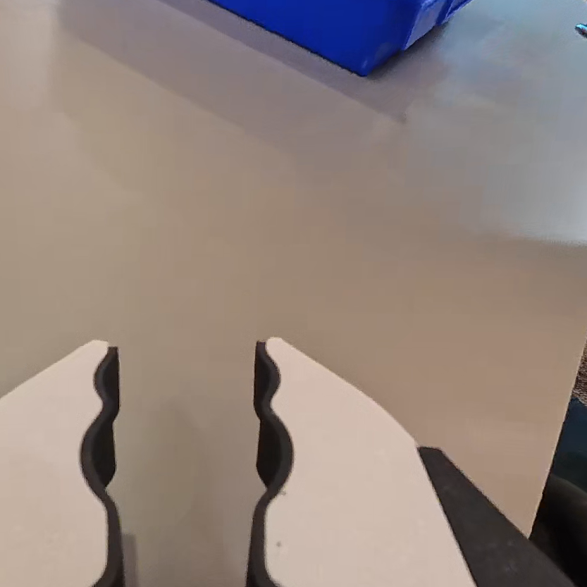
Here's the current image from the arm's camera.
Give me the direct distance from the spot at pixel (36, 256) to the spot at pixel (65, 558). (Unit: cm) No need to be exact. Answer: 19cm
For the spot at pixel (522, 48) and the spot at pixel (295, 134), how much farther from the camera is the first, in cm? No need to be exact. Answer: 17cm
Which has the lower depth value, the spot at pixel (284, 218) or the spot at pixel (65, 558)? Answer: the spot at pixel (65, 558)
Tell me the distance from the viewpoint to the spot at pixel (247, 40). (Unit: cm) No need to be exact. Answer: 41cm
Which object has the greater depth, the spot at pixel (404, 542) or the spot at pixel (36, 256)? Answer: the spot at pixel (36, 256)
